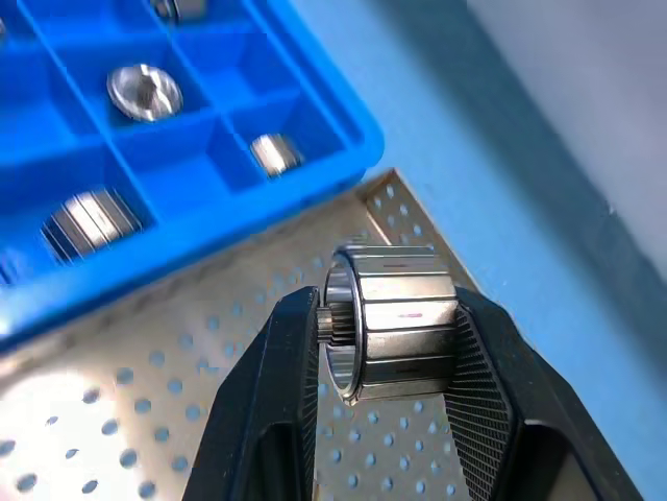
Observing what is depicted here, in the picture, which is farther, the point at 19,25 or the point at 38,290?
the point at 19,25

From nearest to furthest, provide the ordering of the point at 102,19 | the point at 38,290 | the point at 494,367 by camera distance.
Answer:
the point at 494,367 → the point at 38,290 → the point at 102,19

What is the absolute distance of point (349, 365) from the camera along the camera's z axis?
9.7 centimetres

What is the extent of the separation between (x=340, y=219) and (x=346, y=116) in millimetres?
66

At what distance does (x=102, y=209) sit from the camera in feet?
0.588

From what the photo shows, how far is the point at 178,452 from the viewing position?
18.8cm

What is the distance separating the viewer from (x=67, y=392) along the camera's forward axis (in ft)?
0.576

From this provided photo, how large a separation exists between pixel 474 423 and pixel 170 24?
26.9 centimetres

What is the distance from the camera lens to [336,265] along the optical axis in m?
0.101

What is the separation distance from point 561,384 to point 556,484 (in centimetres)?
1.5

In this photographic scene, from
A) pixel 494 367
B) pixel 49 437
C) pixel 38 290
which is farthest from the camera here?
pixel 49 437

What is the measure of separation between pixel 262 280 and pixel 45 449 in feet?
0.404

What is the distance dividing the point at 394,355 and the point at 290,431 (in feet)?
0.092

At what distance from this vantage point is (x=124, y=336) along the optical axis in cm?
19.3

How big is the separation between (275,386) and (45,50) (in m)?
0.209

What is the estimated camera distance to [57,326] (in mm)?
165

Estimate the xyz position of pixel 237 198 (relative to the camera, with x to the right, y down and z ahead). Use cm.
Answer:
(-4.3, -2.4, 19.5)

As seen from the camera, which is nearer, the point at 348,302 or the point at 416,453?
the point at 348,302

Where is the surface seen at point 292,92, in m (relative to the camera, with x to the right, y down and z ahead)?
(-0.021, -0.095, 0.250)

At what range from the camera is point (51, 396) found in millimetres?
173

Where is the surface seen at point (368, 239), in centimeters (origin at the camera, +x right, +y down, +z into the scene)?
(2.8, -0.7, 28.1)

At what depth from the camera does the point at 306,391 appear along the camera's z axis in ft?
0.217
